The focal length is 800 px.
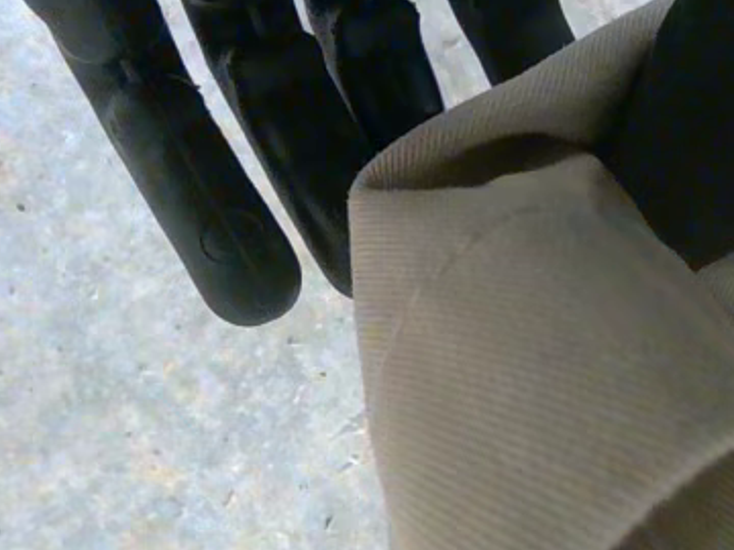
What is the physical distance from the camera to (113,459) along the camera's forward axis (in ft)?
1.701

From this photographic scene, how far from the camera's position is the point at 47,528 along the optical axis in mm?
511

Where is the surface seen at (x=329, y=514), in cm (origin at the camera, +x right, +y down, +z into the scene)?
(-2.4, 15.9, 53.0)

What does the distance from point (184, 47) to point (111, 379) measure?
22.0 centimetres

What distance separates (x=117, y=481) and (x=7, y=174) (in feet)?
0.668

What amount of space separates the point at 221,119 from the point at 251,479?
9.31 inches

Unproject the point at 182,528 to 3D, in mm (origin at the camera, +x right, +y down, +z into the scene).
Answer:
(-117, 162, 520)

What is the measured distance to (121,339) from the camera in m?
0.525

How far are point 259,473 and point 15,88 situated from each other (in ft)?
0.943

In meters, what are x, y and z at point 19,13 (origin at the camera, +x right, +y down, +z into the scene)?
(-0.216, -0.164, 0.533)

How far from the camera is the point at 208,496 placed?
1.716ft

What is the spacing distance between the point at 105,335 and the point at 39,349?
39 millimetres

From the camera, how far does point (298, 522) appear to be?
528 mm

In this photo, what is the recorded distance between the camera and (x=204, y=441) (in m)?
0.526

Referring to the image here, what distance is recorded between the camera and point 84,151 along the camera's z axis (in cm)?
53.1

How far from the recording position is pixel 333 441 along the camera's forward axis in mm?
534

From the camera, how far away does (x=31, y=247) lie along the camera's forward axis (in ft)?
1.717

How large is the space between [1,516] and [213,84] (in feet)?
0.987
